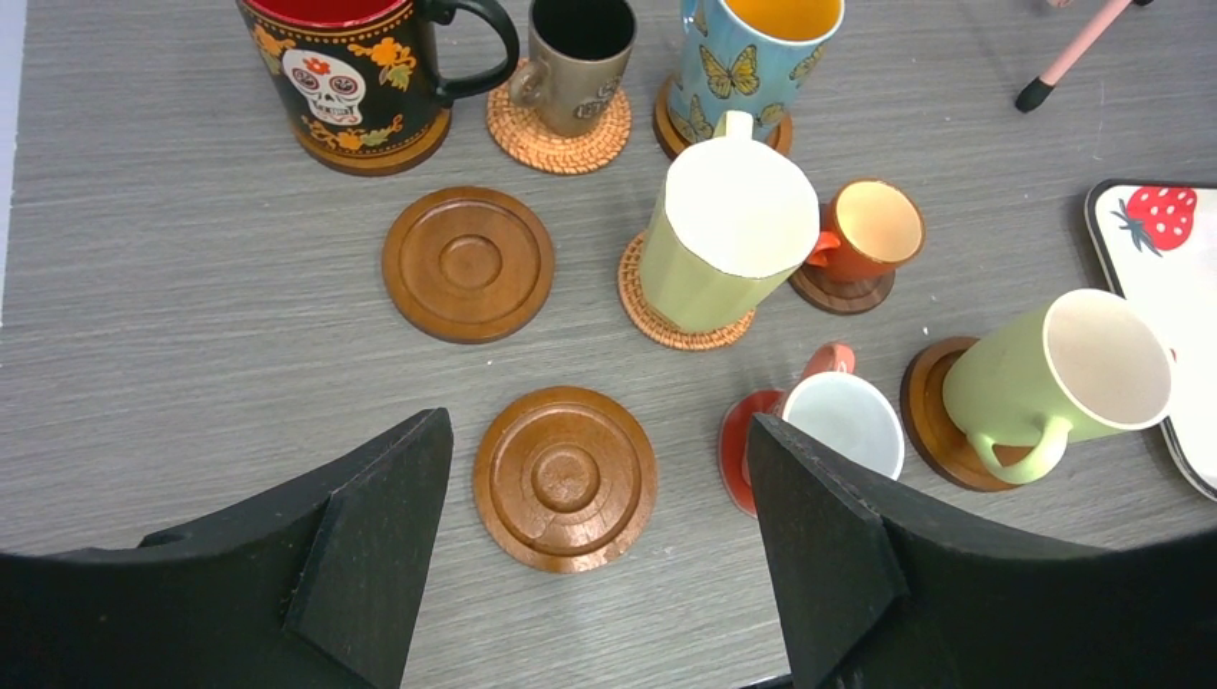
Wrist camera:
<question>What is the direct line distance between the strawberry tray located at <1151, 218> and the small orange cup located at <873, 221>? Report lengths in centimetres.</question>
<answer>31.4 centimetres</answer>
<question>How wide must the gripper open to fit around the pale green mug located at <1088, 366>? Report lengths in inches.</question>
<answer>2.9 inches</answer>
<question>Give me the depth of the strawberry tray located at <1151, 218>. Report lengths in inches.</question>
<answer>20.5 inches</answer>
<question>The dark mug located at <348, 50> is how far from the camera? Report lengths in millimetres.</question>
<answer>325 millimetres</answer>
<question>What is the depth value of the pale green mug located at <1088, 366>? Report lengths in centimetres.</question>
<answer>37.7 centimetres</answer>
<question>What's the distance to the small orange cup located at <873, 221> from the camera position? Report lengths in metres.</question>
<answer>0.400 metres</answer>
